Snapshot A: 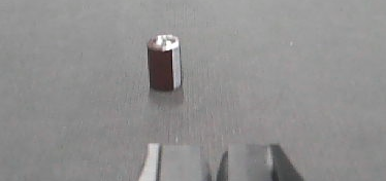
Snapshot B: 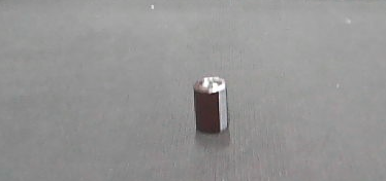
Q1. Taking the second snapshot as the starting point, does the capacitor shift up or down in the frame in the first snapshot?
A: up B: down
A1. A: up

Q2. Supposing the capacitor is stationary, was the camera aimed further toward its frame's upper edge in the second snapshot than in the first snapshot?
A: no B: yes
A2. B: yes

